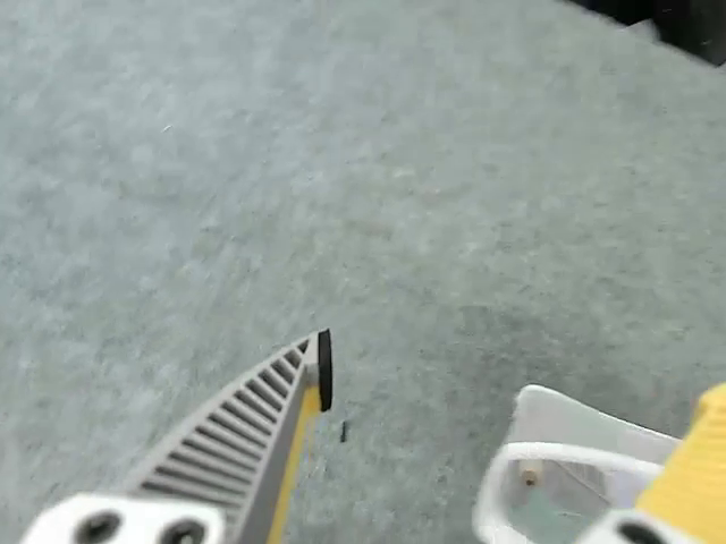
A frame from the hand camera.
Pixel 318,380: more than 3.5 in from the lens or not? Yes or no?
Yes.
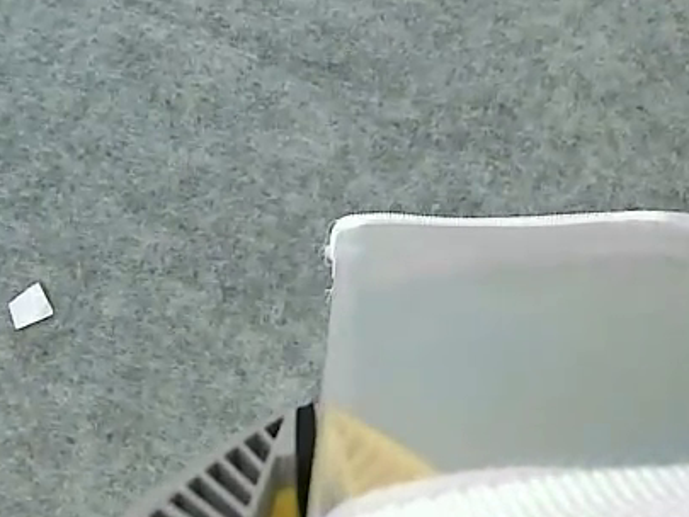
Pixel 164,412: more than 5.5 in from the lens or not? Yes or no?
Yes.
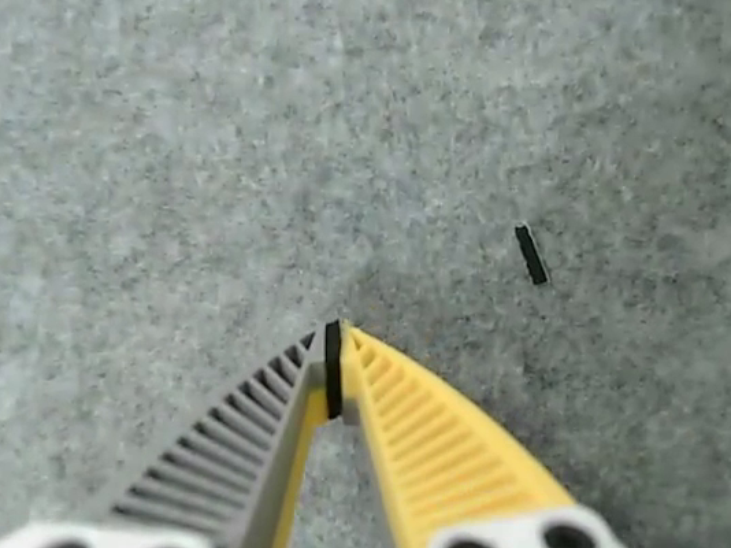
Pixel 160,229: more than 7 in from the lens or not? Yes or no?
No.
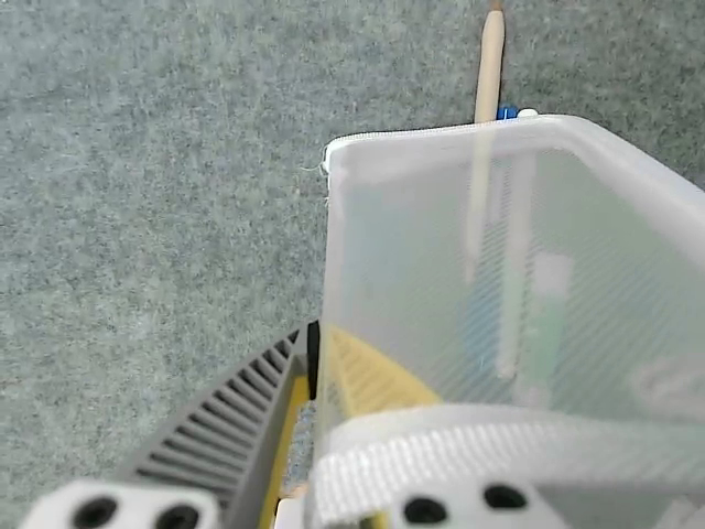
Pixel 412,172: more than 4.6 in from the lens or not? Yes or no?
Yes.
